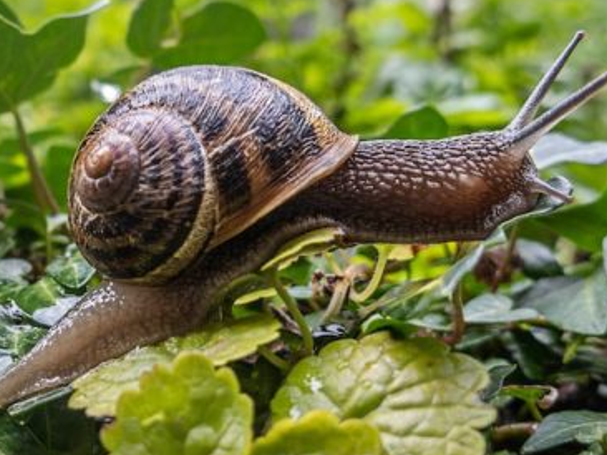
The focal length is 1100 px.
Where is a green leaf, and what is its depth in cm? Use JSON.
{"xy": [398, 402], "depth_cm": 9.9}
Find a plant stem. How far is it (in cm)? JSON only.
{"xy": [35, 170], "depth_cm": 14.4}
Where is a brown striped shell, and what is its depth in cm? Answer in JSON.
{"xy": [194, 166], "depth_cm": 12.0}
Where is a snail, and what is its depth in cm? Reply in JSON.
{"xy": [254, 196], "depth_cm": 12.2}
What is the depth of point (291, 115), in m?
0.125
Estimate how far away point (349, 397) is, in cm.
9.9
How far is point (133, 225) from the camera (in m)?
0.119
